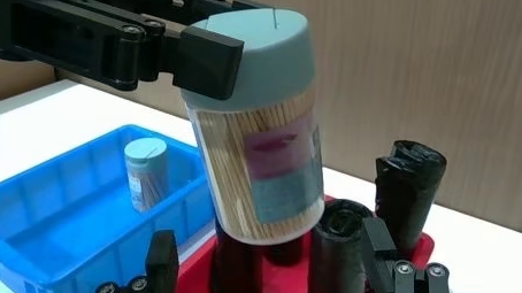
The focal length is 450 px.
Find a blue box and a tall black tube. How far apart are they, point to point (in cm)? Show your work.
Blue box: at (58, 230), depth ≈ 52.3 cm
Tall black tube: at (407, 175), depth ≈ 36.9 cm
Offset in the image plane ≈ 36.6 cm
Depth offset = 52.3 − 36.9 = 15.4 cm
Distance = √(offset in the image plane² + depth offset²) = √(36.6² + 15.4²) = 39.7 cm
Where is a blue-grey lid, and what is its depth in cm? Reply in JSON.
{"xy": [277, 61], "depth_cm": 14.4}
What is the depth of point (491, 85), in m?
0.505
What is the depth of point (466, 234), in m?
0.534
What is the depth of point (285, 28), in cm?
15.3
